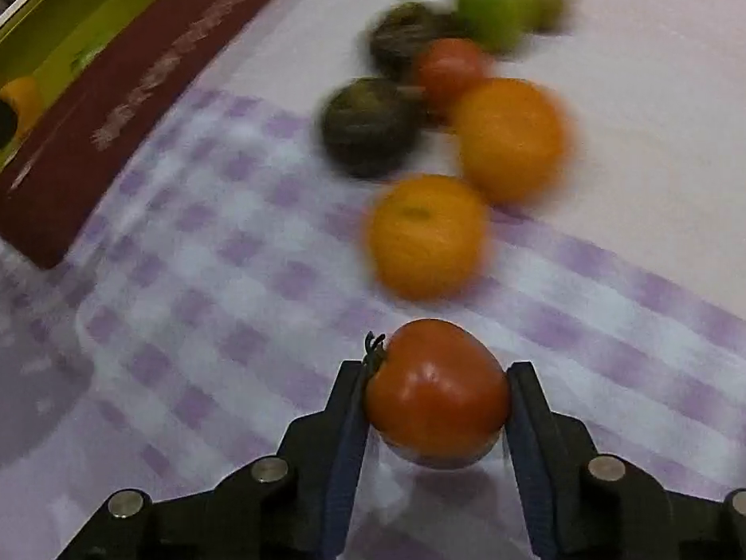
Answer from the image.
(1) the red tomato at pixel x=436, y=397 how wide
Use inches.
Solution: 1.2 inches
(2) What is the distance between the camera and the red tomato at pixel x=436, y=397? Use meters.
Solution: 0.098 meters
